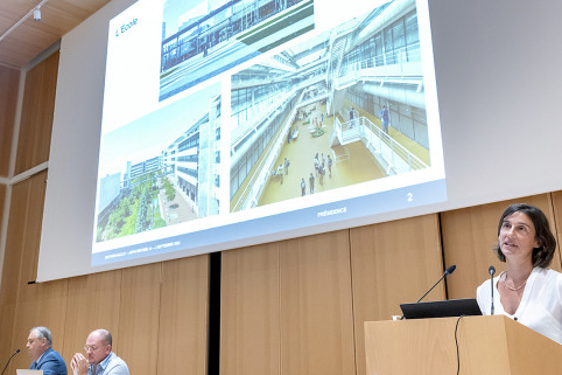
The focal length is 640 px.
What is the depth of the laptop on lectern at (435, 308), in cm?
190.1
